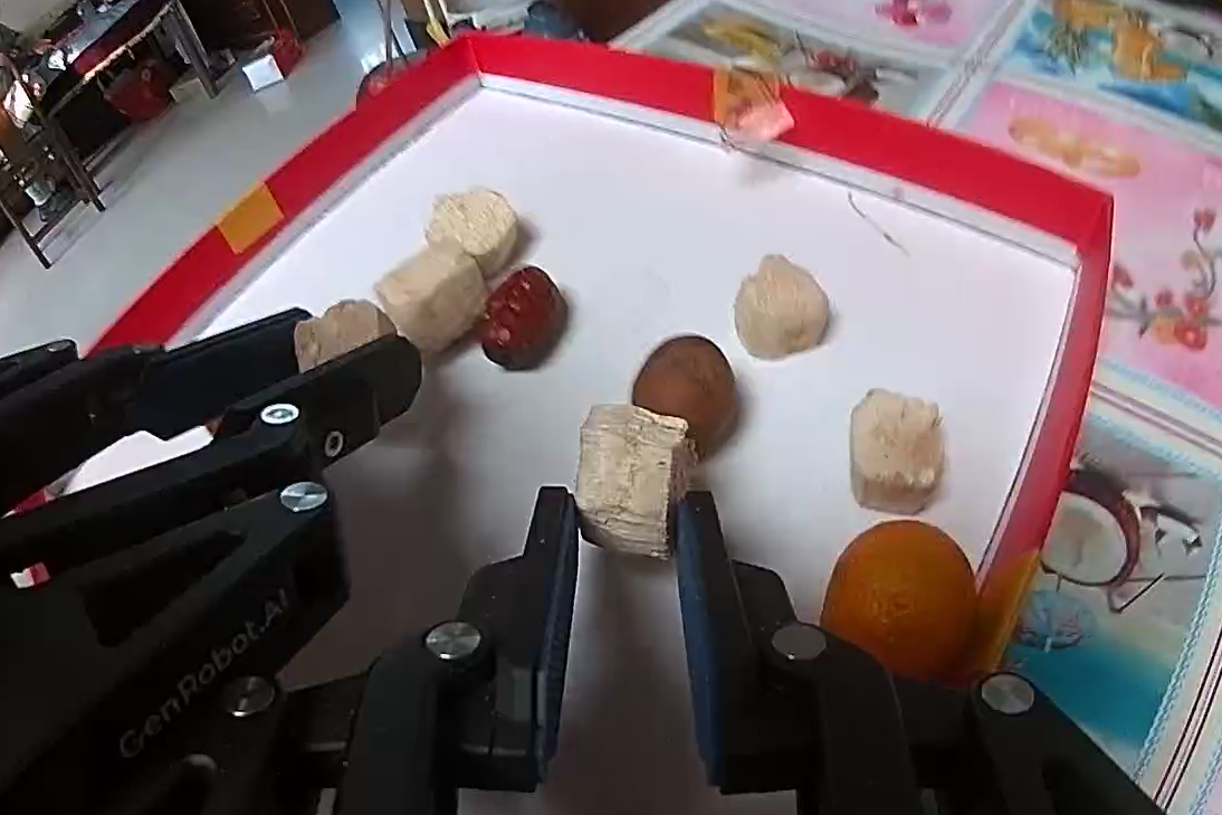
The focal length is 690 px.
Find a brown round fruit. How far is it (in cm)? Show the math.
Pixel: (686, 378)
Opposite edges: (651, 354), (734, 424)
Size in the image = √((734 − 651)² + (424 − 354)²) = 109 px
True size ≈ 2.4 cm
Distance = focal length × true size ÷ size in the image = 690 × 2.4 ÷ 109 = 15.2 cm
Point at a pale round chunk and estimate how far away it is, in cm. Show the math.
Pixel: (779, 308)
Opposite edges: (742, 280), (815, 345)
Size in the image = √((815 − 742)² + (345 − 280)²) = 98 px
True size ≈ 2.4 cm
Distance = focal length × true size ÷ size in the image = 690 × 2.4 ÷ 98 = 16.9 cm
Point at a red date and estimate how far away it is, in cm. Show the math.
Pixel: (524, 313)
Opposite edges: (498, 363), (546, 275)
Size in the image = √((546 − 498)² + (363 − 275)²) = 100 px
True size ≈ 2.6 cm
Distance = focal length × true size ÷ size in the image = 690 × 2.6 ÷ 100 = 17.9 cm
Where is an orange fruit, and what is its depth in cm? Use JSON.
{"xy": [903, 580], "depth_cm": 10.3}
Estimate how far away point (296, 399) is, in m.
0.12
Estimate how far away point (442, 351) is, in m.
0.19
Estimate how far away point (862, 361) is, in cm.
16.6
